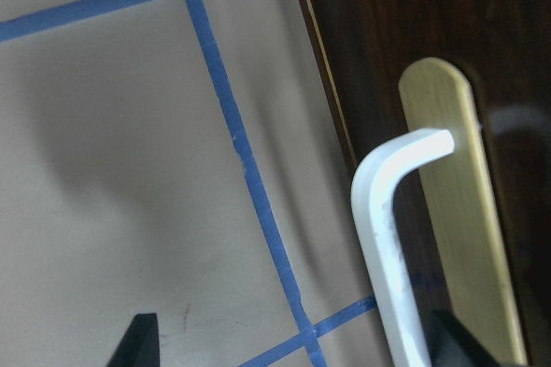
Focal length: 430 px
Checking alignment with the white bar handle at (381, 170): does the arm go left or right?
right
